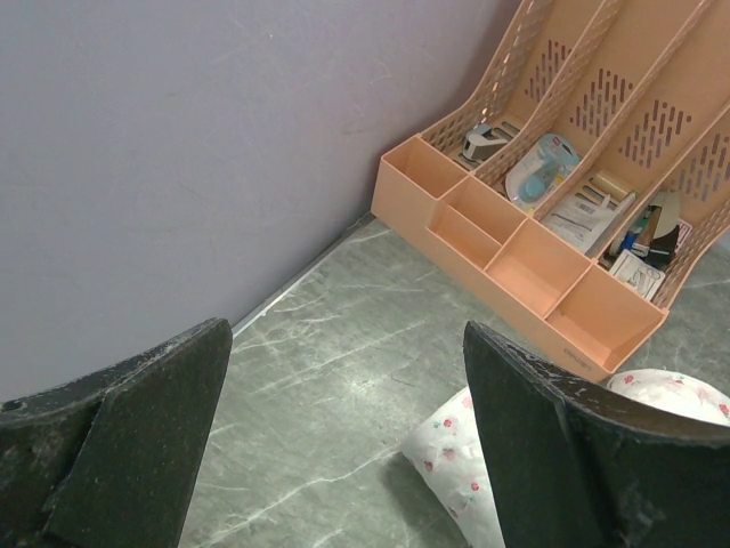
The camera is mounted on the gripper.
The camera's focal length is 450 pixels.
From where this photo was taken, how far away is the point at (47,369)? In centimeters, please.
roughly 30.6 cm
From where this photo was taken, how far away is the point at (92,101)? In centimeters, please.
roughly 22.0 cm
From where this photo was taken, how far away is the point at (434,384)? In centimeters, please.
roughly 45.0 cm
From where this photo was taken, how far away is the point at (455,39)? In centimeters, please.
roughly 48.7 cm
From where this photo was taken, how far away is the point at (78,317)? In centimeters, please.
roughly 30.0 cm
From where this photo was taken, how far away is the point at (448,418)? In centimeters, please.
roughly 33.8 cm
